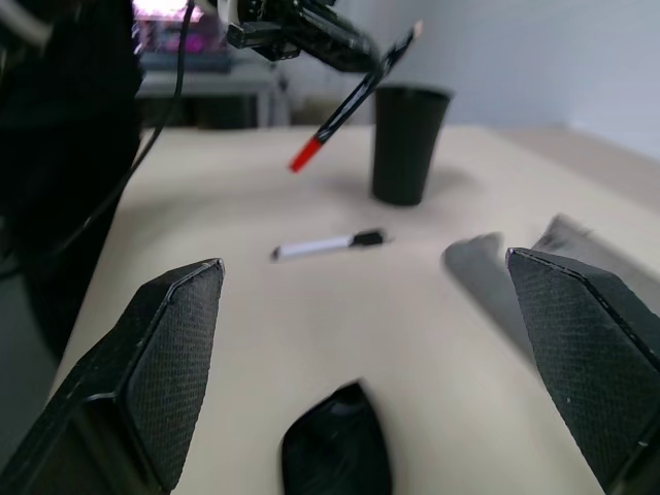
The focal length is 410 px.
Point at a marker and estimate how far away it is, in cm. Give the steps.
Position in the image: (369, 237)
Edges: (272, 254), (385, 236)
Span in the image = √((385 - 272)² + (254 - 236)²) = 114 px
True span ≈ 10.4 cm
Depth = focal length × true span / span in the image = 410 × 10.4 / 114 = 37.4 cm
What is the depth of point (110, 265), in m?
0.331
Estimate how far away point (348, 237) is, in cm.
37.2
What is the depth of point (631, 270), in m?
0.293
